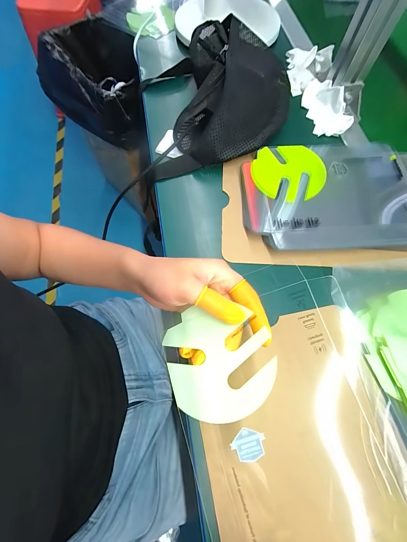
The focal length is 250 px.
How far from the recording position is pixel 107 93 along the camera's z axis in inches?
27.29

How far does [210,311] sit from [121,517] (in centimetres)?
33.6

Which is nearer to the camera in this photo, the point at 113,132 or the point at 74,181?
the point at 113,132

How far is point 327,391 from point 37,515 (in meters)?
0.241

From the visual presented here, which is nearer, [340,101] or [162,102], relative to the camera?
[340,101]

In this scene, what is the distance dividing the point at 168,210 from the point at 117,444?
0.305 metres

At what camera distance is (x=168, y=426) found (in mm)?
392

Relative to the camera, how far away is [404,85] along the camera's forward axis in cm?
104.2

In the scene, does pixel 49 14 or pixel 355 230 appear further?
pixel 49 14

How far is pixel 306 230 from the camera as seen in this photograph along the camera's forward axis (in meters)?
0.307

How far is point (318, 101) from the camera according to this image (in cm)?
41.6

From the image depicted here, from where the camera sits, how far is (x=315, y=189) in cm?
32.5

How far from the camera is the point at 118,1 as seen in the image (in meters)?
0.578

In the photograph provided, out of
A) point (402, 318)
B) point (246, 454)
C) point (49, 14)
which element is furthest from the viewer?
point (49, 14)

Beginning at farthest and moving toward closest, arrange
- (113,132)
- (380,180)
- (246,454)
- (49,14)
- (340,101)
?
1. (49,14)
2. (113,132)
3. (340,101)
4. (380,180)
5. (246,454)

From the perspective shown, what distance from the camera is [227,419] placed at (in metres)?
0.197

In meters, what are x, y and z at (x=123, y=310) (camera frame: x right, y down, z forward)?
(-0.145, 0.073, 0.456)

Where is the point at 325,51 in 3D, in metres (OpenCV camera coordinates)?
(0.210, -0.378, 0.431)

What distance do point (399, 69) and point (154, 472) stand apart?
5.056ft

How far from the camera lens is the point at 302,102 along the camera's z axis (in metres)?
0.428

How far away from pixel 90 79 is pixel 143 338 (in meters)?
0.744

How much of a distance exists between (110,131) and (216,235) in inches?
25.51

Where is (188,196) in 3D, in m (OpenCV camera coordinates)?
(-0.021, -0.106, 0.357)
